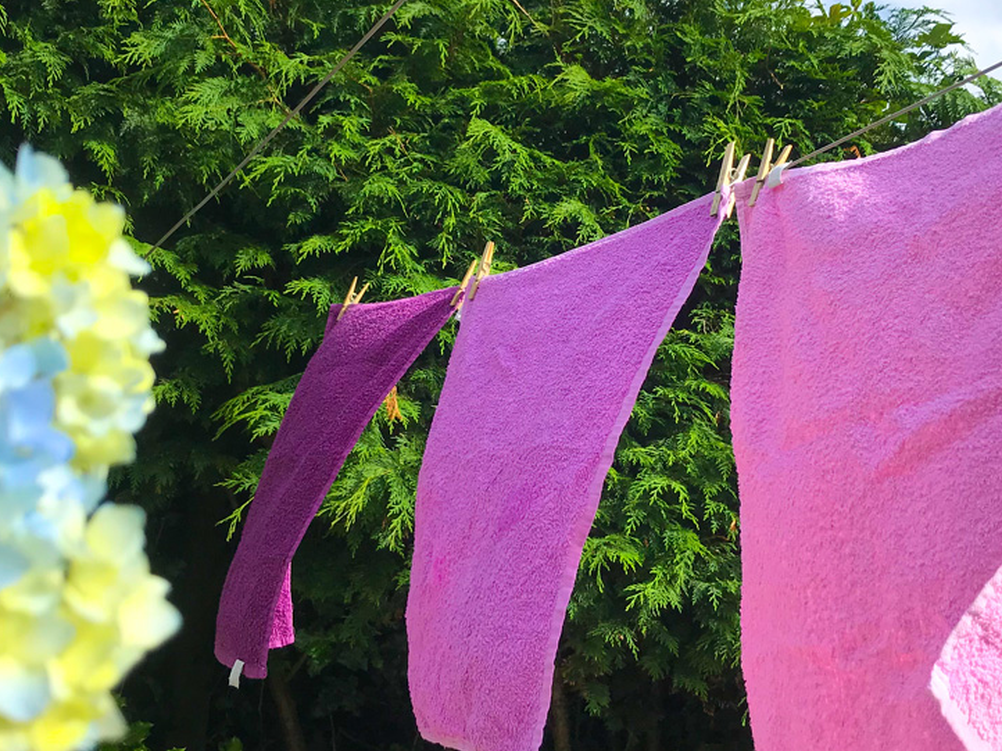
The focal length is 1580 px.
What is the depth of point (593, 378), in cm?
227.7
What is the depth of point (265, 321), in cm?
324.5
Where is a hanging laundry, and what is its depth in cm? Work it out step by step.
Pixel: (529, 472)
Opposite edges: (442, 743), (612, 235)
Span in pixels = sqrt((612 - 442)^2 + (743 - 235)^2) = 536 px
True span: about 78.0 cm
Depth = focal length * true span / span in pixels = 1580 * 78.0 / 536 = 229.9 cm
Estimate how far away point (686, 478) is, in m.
3.09
